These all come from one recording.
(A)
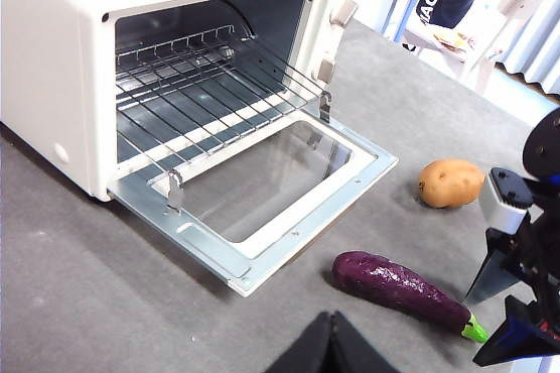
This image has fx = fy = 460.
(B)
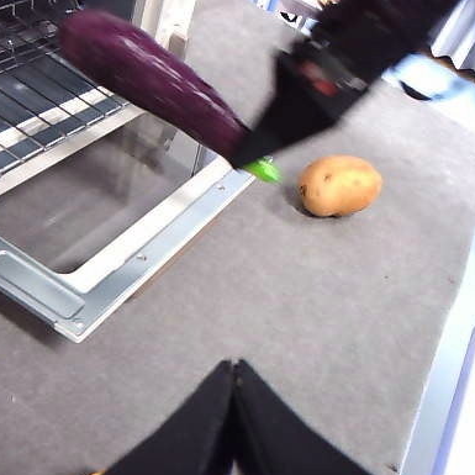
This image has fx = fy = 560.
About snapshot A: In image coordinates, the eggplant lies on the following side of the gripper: right.
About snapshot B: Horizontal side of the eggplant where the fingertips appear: right
